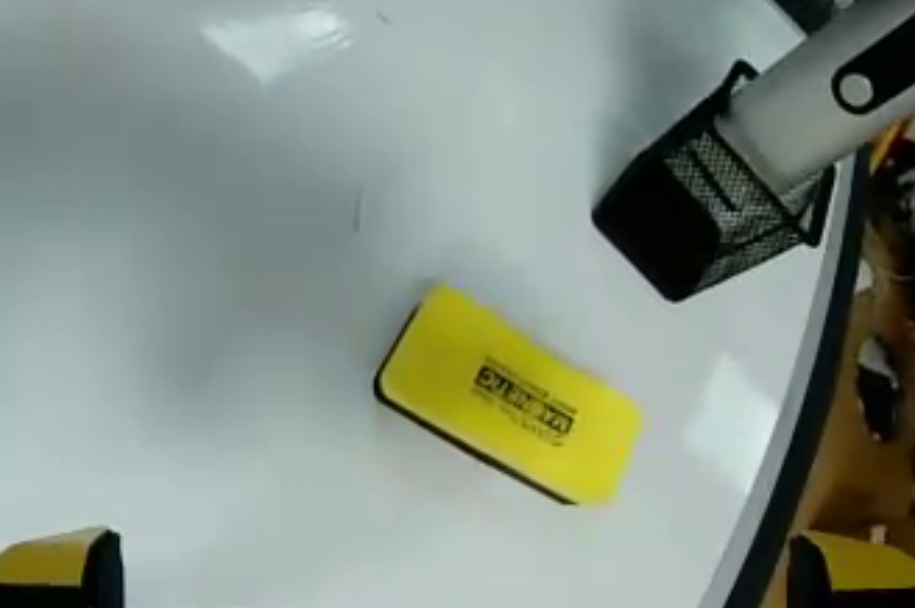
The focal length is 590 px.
Prompt: The yellow eraser at 461,372 — how wide is it in reality? A rough figure will do. Reply in plain English.
Response: Measured across, the yellow eraser at 461,372 comes to 5 cm.

Prompt: Estimate how far from the lens the yellow eraser at 461,372 is. A rough figure will do. Reply in plain English.
Response: The z-distance from the camera to the yellow eraser at 461,372 is 22 cm.

